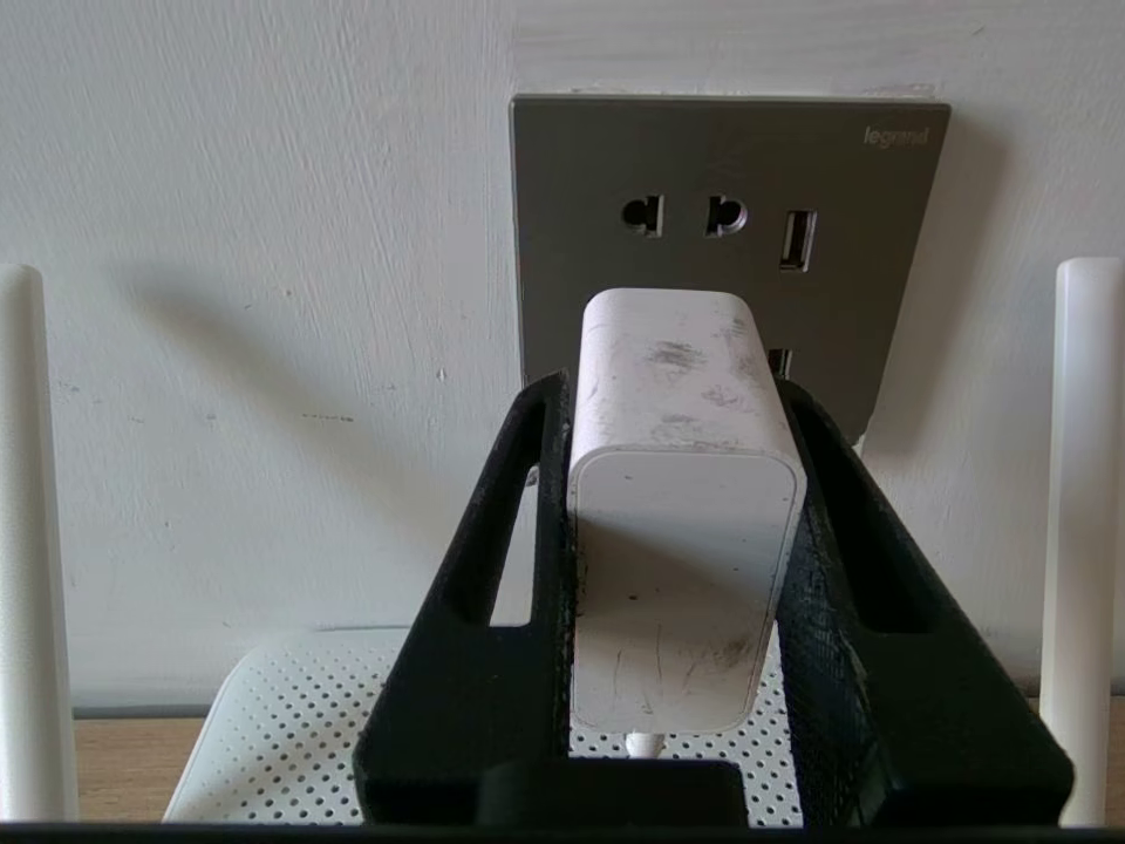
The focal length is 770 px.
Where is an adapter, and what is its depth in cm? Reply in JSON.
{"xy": [683, 515], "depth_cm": 9.7}
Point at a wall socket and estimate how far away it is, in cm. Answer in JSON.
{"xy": [844, 176], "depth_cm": 15.9}
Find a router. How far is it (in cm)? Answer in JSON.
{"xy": [293, 716], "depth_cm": 20.5}
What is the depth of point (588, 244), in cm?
16.5
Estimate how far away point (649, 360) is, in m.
0.11
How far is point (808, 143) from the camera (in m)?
0.15
